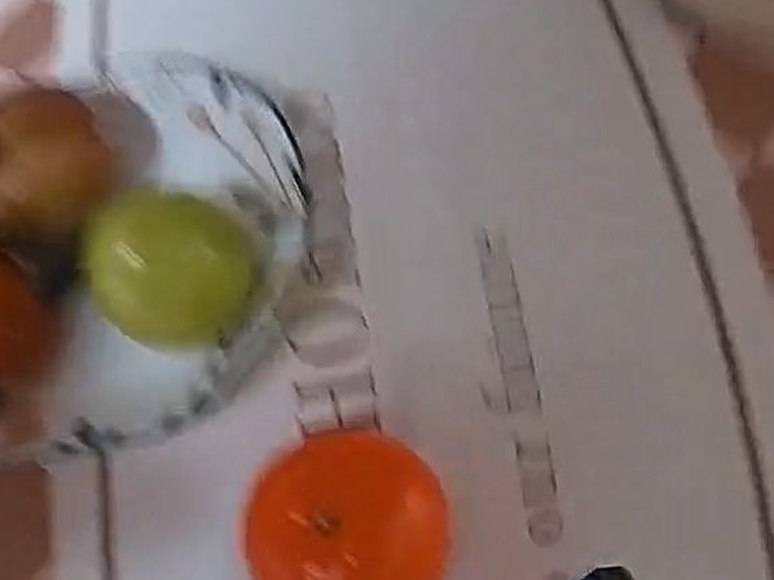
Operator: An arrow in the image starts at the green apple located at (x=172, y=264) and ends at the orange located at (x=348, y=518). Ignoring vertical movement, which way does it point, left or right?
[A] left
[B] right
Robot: [B] right
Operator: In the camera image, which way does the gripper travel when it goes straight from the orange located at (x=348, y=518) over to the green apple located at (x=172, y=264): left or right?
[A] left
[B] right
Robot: [A] left
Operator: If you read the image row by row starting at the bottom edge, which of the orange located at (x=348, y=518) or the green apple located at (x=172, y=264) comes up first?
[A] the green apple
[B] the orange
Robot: [B] the orange
